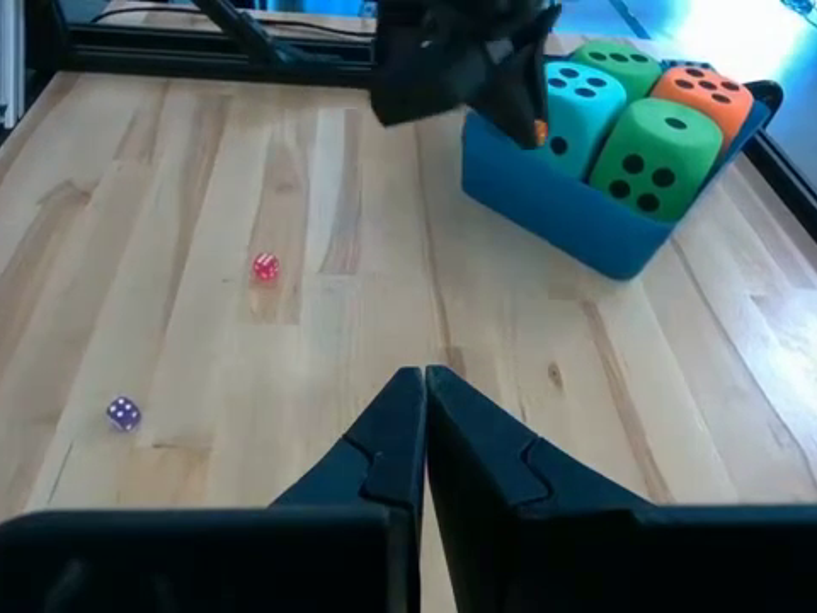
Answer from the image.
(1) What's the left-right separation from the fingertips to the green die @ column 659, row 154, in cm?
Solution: Approximately 20.3 cm to the right.
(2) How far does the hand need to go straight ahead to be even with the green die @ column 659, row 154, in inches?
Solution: The green die @ column 659, row 154: 13.5 in.
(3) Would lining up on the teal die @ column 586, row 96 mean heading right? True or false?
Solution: True
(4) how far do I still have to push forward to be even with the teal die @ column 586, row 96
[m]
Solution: Approx. 0.398 m.
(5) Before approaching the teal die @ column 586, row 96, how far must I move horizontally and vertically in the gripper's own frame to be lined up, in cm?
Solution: It's 15.9 cm to the right and 5.6 cm up in the gripper's frame.
